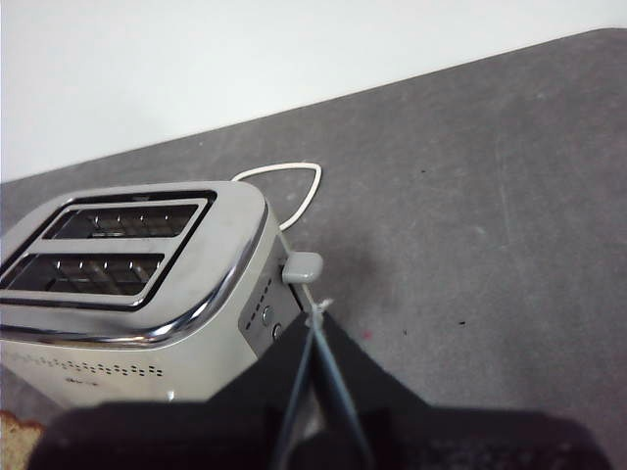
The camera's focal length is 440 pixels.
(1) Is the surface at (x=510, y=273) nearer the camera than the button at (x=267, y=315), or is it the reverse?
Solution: The button at (x=267, y=315)
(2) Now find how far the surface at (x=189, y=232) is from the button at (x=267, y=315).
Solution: Around 81 mm
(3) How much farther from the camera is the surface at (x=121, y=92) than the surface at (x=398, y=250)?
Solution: Around 308 mm
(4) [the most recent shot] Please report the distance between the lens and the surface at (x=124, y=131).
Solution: Around 857 mm
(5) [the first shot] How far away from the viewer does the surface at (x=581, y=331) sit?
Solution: Around 371 mm
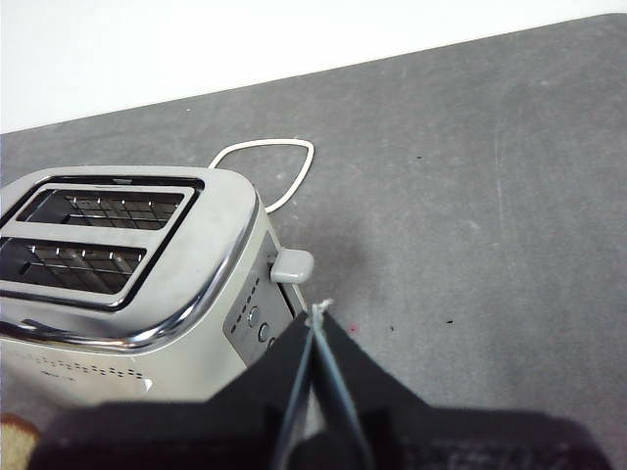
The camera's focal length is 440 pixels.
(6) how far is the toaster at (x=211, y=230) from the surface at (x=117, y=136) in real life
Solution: Around 580 mm
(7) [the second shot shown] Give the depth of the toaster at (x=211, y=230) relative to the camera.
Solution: Around 284 mm
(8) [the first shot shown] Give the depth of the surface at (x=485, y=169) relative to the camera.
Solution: Around 547 mm
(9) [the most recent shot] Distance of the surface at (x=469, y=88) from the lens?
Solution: Around 637 mm
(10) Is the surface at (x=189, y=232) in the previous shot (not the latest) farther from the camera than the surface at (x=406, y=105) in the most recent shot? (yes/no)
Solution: No
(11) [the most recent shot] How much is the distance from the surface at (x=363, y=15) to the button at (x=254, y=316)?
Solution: Around 579 mm
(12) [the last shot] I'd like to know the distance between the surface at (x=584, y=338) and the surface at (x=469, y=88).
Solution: Around 400 mm
